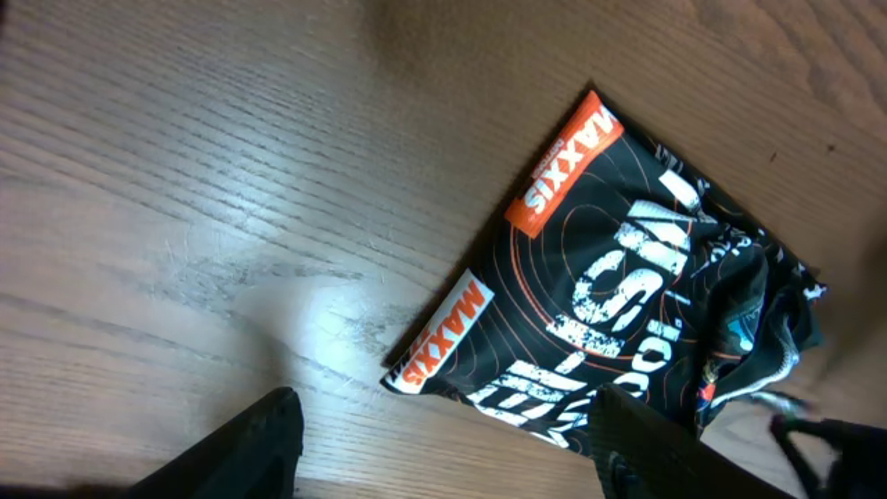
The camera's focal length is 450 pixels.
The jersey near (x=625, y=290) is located 6.3 inches from the end effector's fingertips.
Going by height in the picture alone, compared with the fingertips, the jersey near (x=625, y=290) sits higher.
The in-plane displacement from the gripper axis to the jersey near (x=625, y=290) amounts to 3.6 inches right and 1.8 inches down.
